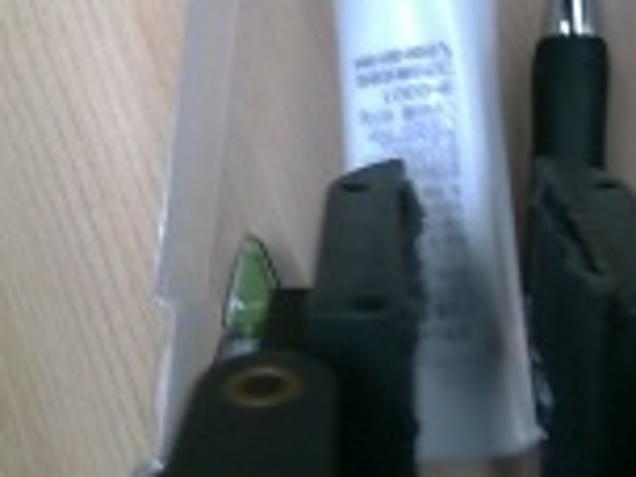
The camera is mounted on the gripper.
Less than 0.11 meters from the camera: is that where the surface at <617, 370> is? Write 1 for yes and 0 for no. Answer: 1
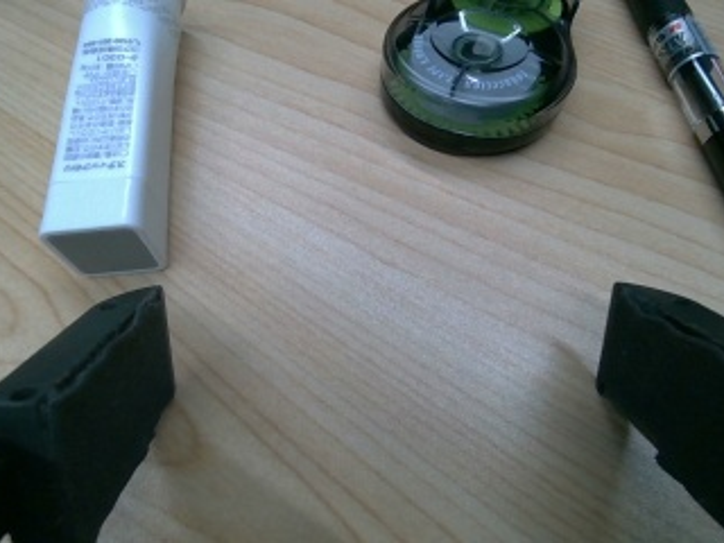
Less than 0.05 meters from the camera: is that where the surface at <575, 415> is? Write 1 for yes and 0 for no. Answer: 0
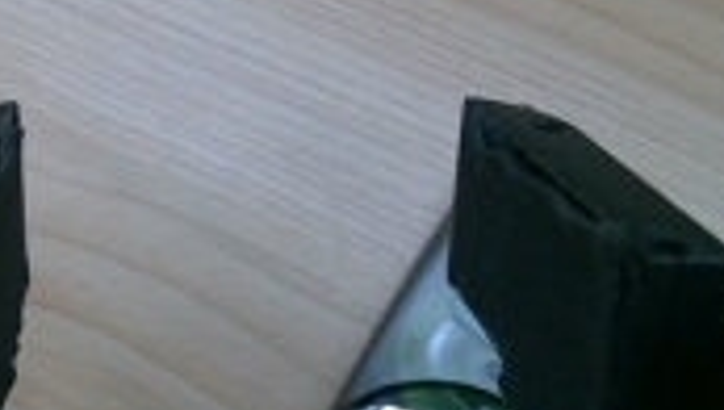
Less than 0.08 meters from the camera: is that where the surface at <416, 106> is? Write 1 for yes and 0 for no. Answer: 0
